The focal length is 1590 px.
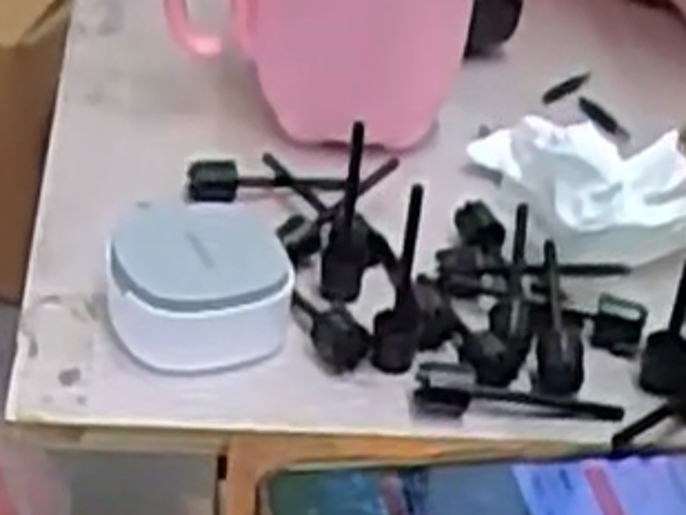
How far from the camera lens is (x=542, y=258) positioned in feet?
1.74

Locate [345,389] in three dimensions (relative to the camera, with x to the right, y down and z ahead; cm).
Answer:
(0.1, 4.0, 48.1)

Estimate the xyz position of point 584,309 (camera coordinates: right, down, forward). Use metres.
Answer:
(0.078, 0.017, 0.517)

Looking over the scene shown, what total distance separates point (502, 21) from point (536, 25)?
0.060 feet

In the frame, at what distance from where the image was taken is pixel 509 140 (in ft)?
1.92

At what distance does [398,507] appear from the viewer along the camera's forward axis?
420mm

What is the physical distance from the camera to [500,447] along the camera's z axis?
0.46 m

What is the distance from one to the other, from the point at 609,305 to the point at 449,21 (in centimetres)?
12.7

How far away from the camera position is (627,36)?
68.9 centimetres

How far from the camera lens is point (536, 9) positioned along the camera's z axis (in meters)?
0.67

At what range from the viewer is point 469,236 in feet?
1.75

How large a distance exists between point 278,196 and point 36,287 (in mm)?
93

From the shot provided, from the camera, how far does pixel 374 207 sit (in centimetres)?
55.0

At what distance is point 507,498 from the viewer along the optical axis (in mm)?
419

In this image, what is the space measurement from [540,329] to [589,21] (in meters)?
0.23

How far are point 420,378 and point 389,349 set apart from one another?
0.01 m

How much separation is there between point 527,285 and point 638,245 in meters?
0.04

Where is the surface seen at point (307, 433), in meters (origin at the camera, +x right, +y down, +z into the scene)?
(-0.010, 0.050, 0.456)
